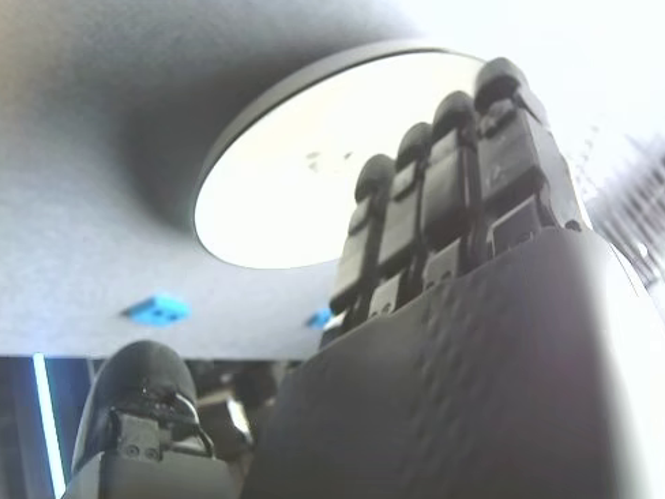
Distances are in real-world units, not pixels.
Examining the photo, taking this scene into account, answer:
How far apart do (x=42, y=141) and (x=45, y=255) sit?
0.299 feet

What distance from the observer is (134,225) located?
264mm

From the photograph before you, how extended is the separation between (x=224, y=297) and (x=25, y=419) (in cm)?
33.4

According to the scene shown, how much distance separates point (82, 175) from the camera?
21.5cm

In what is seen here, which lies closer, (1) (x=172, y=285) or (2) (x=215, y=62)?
(2) (x=215, y=62)

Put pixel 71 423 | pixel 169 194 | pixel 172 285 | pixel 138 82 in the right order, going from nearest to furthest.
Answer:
pixel 138 82 < pixel 169 194 < pixel 172 285 < pixel 71 423

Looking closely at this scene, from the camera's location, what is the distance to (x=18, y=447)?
1.732 ft

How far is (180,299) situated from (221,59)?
0.774ft

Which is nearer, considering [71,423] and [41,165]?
[41,165]

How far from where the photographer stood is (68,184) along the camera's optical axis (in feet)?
0.709

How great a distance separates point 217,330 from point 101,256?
21.7 cm

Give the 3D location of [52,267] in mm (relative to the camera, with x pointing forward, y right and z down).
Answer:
(269, -157, 10)

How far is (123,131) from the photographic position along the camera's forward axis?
200mm

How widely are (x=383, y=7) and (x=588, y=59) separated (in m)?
0.201

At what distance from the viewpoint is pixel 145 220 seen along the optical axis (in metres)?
0.264

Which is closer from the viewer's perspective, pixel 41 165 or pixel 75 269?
pixel 41 165

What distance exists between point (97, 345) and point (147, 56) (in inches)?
11.32

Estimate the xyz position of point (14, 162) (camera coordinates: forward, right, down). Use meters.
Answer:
(0.192, -0.128, -0.035)

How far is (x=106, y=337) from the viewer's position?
1.256 feet

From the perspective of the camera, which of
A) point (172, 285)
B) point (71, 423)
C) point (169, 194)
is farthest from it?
point (71, 423)

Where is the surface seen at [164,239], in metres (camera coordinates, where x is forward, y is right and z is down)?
(0.289, -0.103, -0.006)

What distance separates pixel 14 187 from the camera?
0.670 ft

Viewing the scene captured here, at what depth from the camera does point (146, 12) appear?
0.518ft
